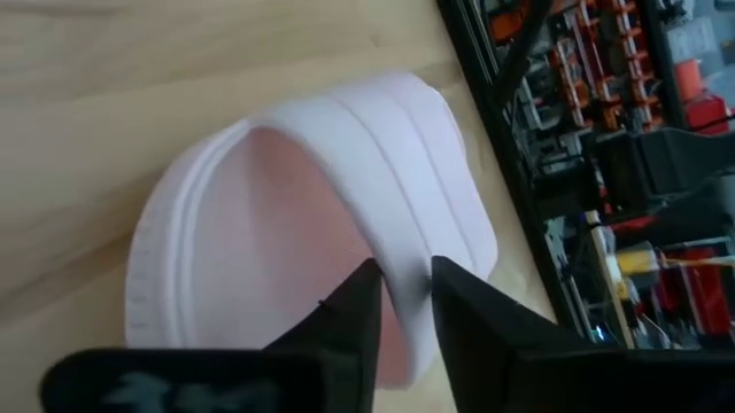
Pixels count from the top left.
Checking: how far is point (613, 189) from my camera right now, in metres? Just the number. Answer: 0.393
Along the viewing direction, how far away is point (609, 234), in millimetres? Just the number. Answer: 2036
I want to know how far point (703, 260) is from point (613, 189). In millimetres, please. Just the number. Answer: 4935
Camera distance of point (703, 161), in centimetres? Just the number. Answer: 35.0
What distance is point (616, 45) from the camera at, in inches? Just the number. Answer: 63.3
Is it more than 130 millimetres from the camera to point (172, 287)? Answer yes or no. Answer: no
